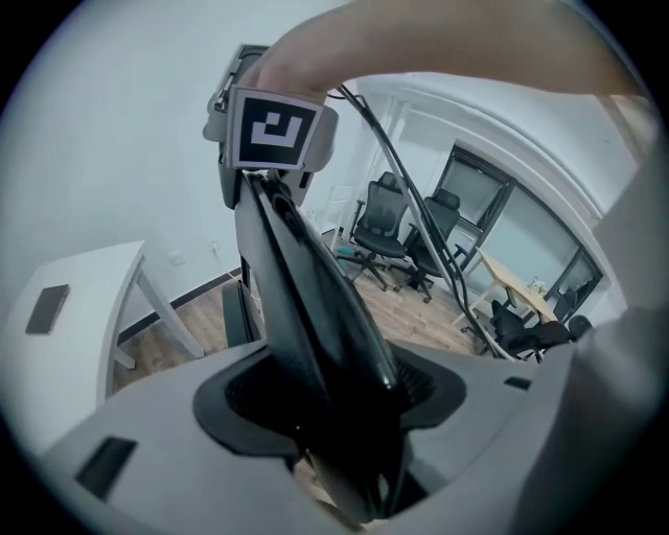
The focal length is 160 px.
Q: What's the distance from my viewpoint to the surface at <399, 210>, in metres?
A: 1.671 metres.
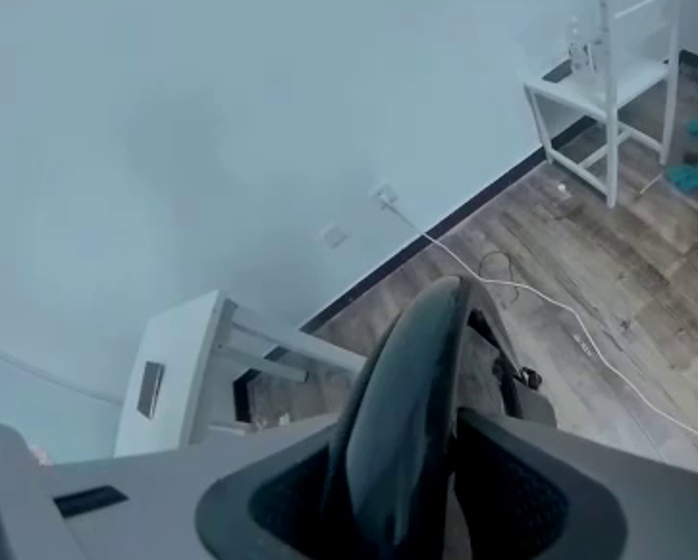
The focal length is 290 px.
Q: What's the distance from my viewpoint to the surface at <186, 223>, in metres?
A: 0.999 metres.
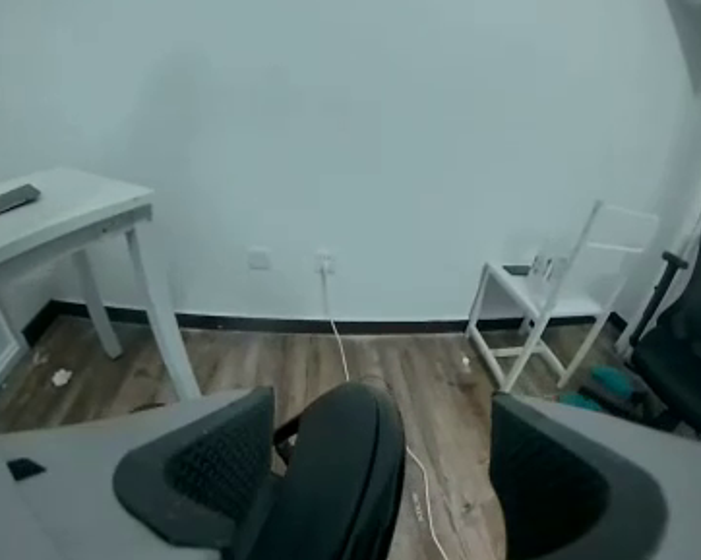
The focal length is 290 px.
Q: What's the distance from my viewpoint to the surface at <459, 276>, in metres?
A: 1.244 metres.
